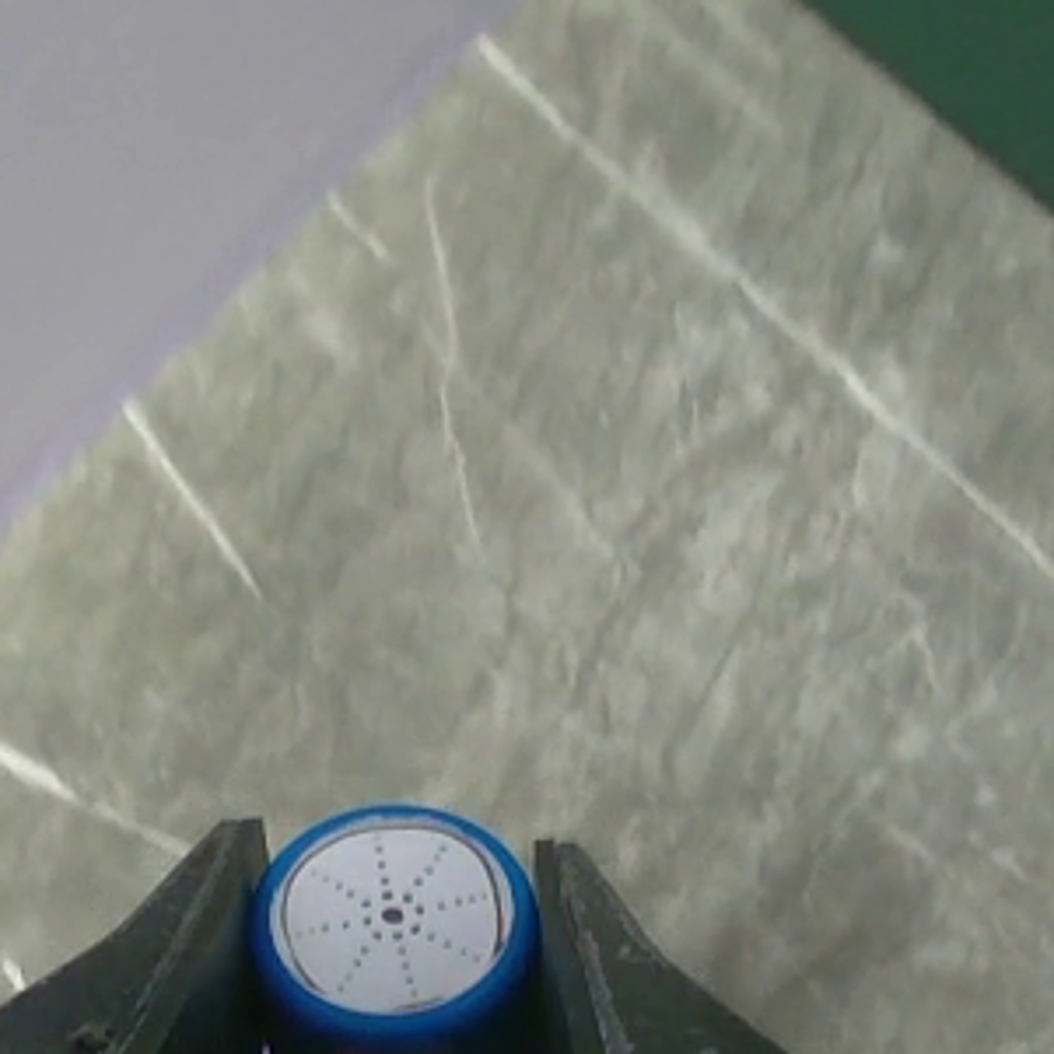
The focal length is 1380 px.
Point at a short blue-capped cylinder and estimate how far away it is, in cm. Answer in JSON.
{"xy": [390, 908], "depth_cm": 11.8}
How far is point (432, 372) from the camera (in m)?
0.347
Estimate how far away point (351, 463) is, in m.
0.338
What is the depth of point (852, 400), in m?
0.339
